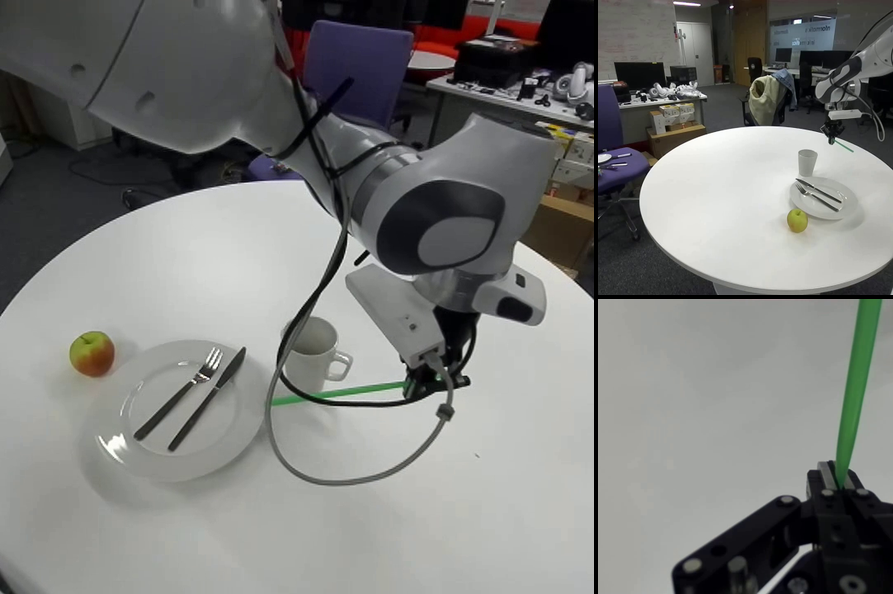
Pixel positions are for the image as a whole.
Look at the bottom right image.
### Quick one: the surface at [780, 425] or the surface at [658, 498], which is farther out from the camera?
surface at [658, 498]

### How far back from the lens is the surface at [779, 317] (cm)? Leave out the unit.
23.7

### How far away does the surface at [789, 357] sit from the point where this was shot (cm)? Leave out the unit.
24.5

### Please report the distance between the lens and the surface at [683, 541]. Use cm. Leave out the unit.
32.0

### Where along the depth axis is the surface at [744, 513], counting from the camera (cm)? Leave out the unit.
29.8

